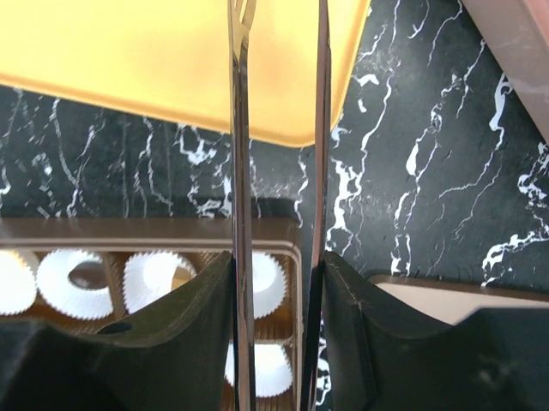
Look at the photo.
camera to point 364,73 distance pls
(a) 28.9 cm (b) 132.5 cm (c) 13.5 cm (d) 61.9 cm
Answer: (a)
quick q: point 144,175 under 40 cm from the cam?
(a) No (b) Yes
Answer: (b)
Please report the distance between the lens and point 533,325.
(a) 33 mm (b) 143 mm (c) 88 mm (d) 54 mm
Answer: (a)
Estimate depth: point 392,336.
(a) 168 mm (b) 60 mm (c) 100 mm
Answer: (b)
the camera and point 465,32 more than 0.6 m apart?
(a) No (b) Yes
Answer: (a)
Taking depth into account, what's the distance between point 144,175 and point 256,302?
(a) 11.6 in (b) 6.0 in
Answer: (b)
